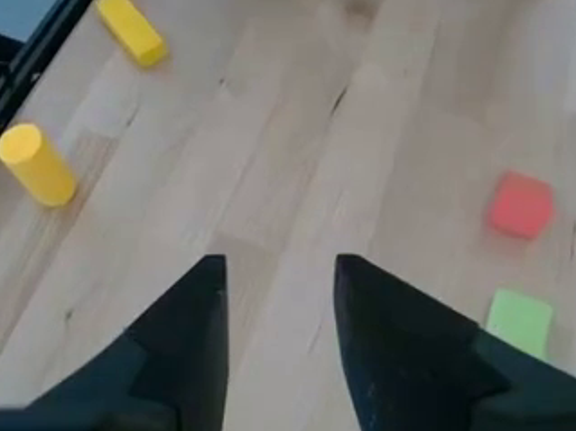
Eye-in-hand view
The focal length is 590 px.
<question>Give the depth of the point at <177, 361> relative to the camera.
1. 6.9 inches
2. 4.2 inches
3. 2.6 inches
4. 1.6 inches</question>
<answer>3</answer>
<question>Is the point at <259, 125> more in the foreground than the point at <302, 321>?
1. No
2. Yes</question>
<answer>1</answer>
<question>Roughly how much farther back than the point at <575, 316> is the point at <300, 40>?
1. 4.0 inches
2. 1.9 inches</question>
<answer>1</answer>
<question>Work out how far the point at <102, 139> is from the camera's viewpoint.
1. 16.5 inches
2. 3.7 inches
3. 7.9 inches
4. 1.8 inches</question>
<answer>1</answer>
